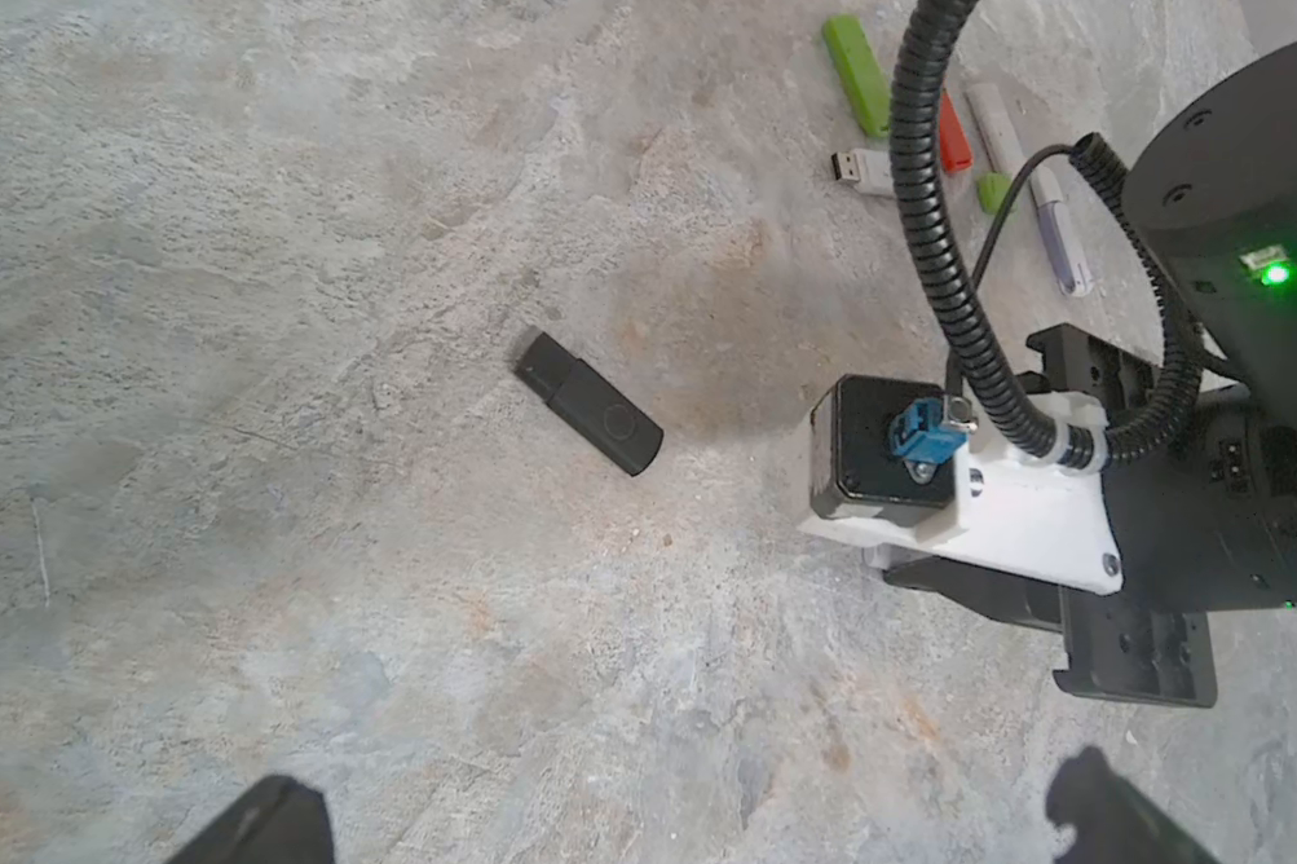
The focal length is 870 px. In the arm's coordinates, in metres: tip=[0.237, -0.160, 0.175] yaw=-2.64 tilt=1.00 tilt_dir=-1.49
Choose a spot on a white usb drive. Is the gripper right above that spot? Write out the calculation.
White usb drive: at (857, 172)
Spot straight below the gripper: (362, 752)
Offset right in the image: about 0.174 m
Offset up in the image: about 0.209 m
Image right, in the arm's axes = (cos(yaw), sin(yaw)) = (cos(-2.64), sin(-2.64)) = (-0.877, -0.481)
Image up, in the arm's axes = (-sin(yaw), cos(yaw)) = (0.481, -0.877)
Move = offset right * image right + offset up * image up = 0.174 * (-0.877, -0.481) + 0.209 * (0.481, -0.877) = (-0.052, -0.267) m
New position = tip + move = (0.237, -0.160) + (-0.052, -0.267) = (0.185, -0.427) m
Length of the move = sqrt((-0.052)^2 + (-0.267)^2) = 0.272 m
Lined up (within 0.02 m)? 0.272 >= 0.02, so no
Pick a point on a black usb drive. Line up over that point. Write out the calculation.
Black usb drive: at (589, 401)
Spot straight below the gripper: (362, 752)
Offset right in the image: about 0.053 m
Offset up in the image: about 0.093 m
Image right, in the arm's axes = (cos(yaw), sin(yaw)) = (cos(-2.64), sin(-2.64)) = (-0.877, -0.481)
Image up, in the arm's axes = (-sin(yaw), cos(yaw)) = (0.481, -0.877)
Move = offset right * image right + offset up * image up = 0.053 * (-0.877, -0.481) + 0.093 * (0.481, -0.877) = (-0.002, -0.107) m
New position = tip + move = (0.237, -0.160) + (-0.002, -0.107) = (0.235, -0.267) m
Length of the move = sqrt((-0.002)^2 + (-0.107)^2) = 0.107 m
Lined up already (within 0.02 m)? 0.107 >= 0.02, so no
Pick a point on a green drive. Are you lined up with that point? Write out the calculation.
Green drive: at (851, 75)
Spot straight below the gripper: (362, 752)
Offset right in the image: about 0.172 m
Offset up in the image: about 0.255 m
Image right, in the arm's axes = (cos(yaw), sin(yaw)) = (cos(-2.64), sin(-2.64)) = (-0.877, -0.481)
Image up, in the arm's axes = (-sin(yaw), cos(yaw)) = (0.481, -0.877)
Move = offset right * image right + offset up * image up = 0.172 * (-0.877, -0.481) + 0.255 * (0.481, -0.877) = (-0.028, -0.306) m
New position = tip + move = (0.237, -0.160) + (-0.028, -0.306) = (0.209, -0.466) m
Length of the move = sqrt((-0.028)^2 + (-0.306)^2) = 0.307 m
Lined up (within 0.02 m)? 0.307 >= 0.02, so no
